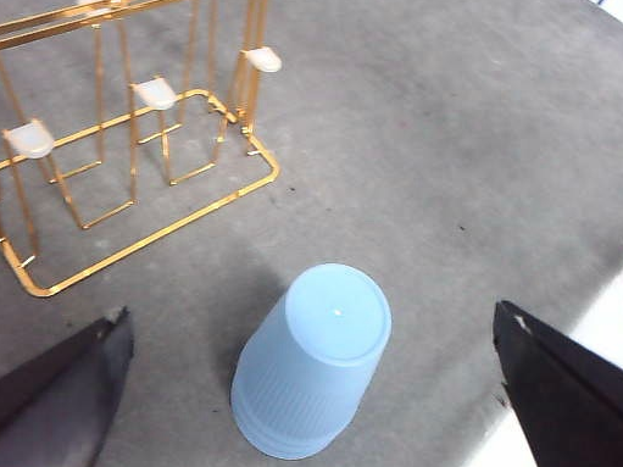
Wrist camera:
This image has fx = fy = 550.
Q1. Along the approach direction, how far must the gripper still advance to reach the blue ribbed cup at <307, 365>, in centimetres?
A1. 13.4 centimetres

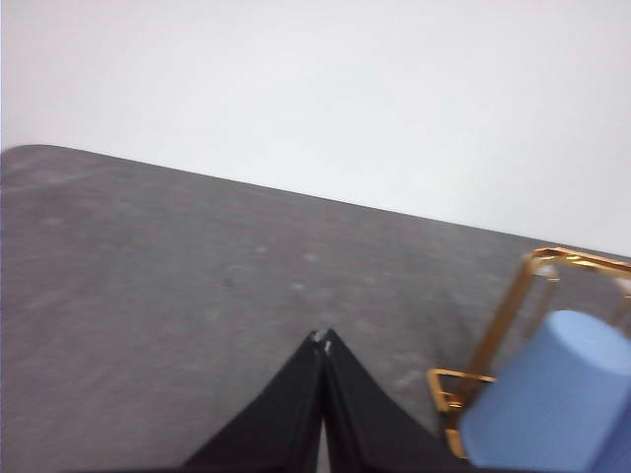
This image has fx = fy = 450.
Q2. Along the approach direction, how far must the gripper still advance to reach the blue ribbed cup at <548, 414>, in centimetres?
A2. 11.1 centimetres

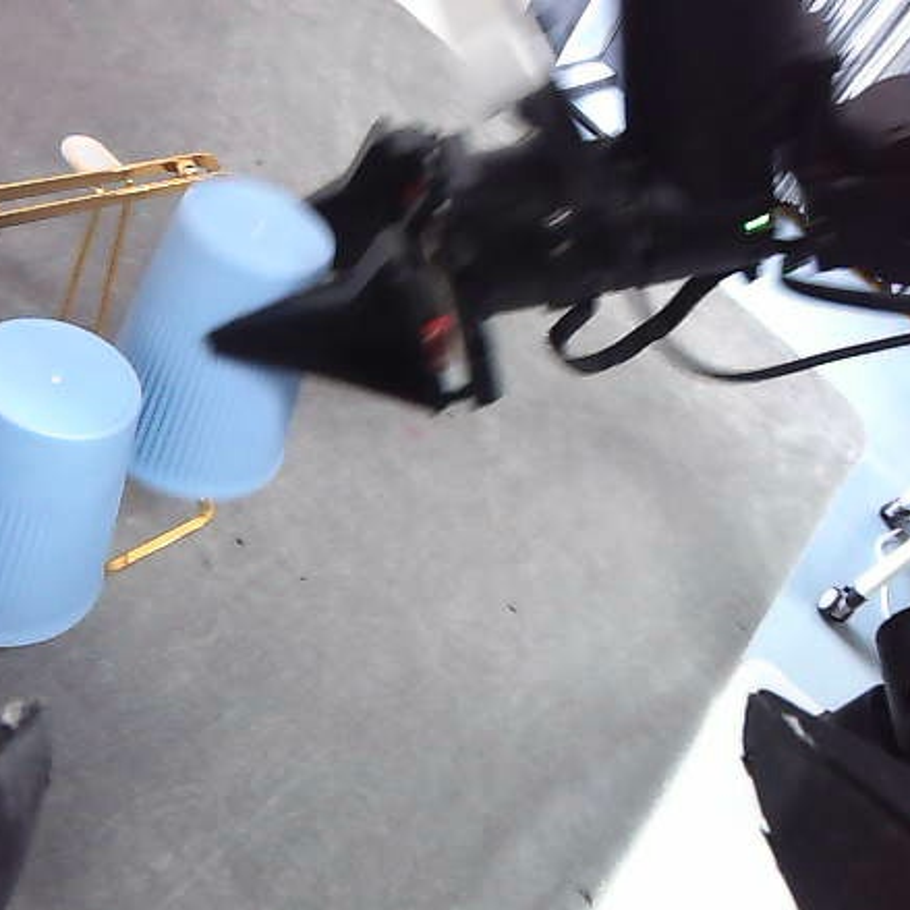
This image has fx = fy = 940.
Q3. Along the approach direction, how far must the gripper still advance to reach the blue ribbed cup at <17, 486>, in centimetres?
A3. 18.9 centimetres

